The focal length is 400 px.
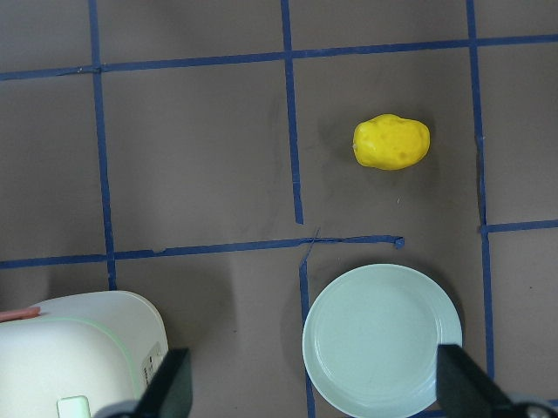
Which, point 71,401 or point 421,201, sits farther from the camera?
point 421,201

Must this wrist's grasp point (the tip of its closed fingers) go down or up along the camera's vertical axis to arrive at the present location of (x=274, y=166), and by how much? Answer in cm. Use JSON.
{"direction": "up", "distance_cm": 11.1}

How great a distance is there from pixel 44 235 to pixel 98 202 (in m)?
0.081

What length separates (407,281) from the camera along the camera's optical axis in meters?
0.508

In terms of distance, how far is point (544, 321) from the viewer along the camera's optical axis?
0.526 meters

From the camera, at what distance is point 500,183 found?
520mm

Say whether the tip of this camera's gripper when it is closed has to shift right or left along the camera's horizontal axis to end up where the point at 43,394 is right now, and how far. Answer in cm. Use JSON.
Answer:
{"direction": "left", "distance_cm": 21.3}

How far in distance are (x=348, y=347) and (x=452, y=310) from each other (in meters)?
0.139

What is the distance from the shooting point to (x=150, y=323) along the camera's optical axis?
0.457 meters

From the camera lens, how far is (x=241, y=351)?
1.714 ft

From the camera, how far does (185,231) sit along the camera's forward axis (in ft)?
1.694

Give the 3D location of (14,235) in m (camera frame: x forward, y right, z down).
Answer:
(0.514, -0.346, 0.038)

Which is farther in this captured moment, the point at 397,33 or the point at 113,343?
the point at 397,33

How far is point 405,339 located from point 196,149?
0.362 m

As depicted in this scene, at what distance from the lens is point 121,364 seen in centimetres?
35.8

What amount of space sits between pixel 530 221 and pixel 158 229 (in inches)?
18.95

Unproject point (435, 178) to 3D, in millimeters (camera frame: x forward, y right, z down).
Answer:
(519, 195, -36)

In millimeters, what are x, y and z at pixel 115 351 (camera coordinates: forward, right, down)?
(359, -151, 130)

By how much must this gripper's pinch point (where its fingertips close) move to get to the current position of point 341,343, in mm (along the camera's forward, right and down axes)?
(356, 62, 116)

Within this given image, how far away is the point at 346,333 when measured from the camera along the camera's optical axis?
515 millimetres

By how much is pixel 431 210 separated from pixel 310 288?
0.608ft

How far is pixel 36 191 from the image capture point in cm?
51.2

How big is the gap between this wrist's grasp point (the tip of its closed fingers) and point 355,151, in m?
0.358

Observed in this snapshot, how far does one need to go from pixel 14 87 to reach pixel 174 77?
204 mm

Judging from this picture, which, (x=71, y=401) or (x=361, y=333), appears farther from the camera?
(x=361, y=333)
